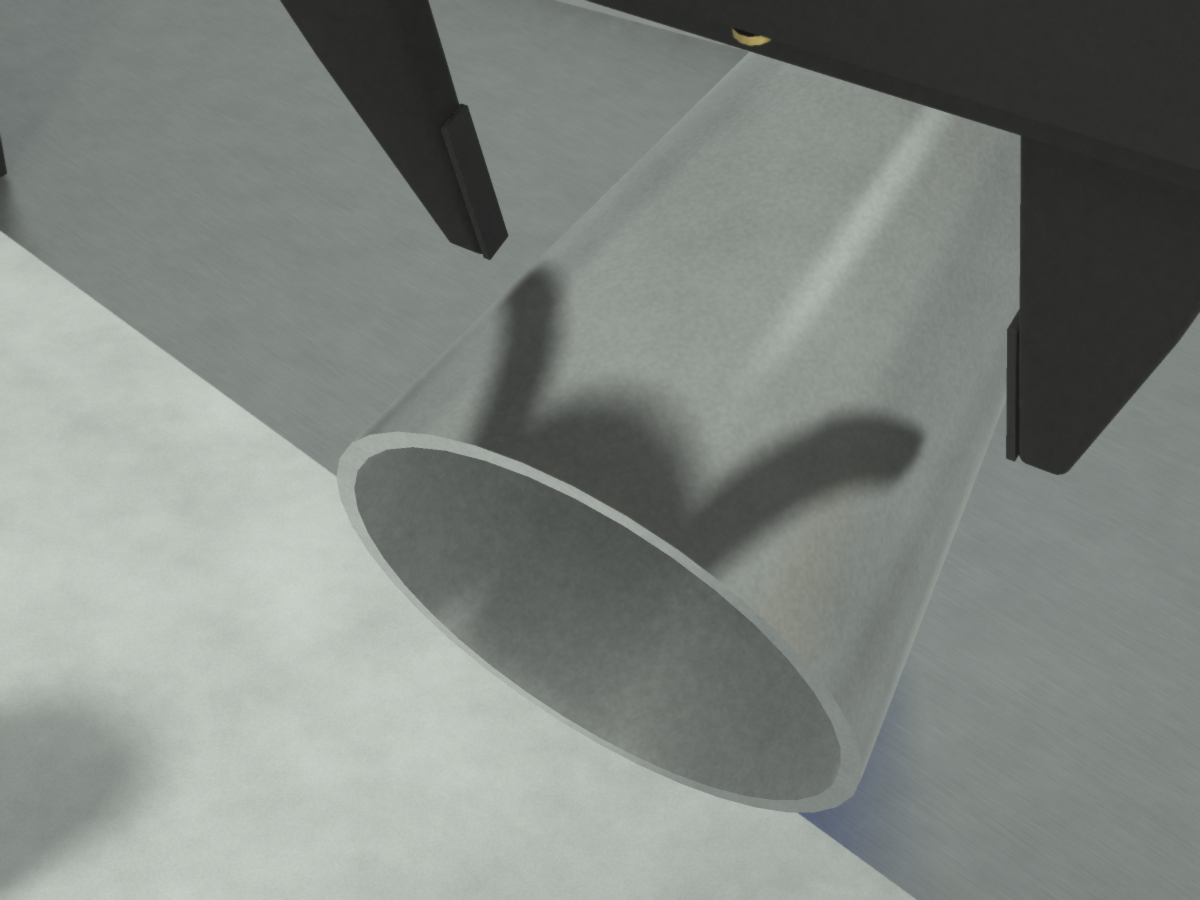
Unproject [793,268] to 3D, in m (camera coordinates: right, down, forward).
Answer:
(0.025, -0.024, 0.256)

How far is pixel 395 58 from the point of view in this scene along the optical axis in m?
0.261

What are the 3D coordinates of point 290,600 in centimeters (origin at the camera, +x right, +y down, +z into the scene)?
(-11.0, 5.3, 69.9)

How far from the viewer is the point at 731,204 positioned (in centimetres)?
26.3

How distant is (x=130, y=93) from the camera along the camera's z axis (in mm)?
2834

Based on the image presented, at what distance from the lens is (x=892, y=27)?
0.188 metres

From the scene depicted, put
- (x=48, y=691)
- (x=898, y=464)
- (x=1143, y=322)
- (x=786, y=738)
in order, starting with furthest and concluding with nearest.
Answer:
(x=48, y=691)
(x=786, y=738)
(x=898, y=464)
(x=1143, y=322)

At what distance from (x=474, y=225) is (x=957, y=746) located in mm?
1511

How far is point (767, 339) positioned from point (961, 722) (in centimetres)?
156.0

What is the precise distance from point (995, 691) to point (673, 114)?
125.0cm

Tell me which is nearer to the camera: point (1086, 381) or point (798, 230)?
point (1086, 381)

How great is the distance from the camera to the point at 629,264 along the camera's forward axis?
0.259 meters

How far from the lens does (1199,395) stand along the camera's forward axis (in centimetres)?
220.8

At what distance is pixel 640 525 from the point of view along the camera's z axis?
0.762 ft

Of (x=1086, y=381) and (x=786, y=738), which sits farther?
(x=786, y=738)

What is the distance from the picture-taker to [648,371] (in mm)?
245

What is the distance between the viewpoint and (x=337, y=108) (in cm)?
280.1

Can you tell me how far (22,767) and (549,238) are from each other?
1.903m

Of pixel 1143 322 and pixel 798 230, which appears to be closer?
pixel 1143 322

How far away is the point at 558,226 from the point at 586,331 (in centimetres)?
228.4

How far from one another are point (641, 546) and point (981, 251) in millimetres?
75

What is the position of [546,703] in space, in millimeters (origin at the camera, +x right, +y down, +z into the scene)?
(-8, 39, 305)

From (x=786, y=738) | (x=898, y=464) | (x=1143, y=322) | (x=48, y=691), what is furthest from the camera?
(x=48, y=691)
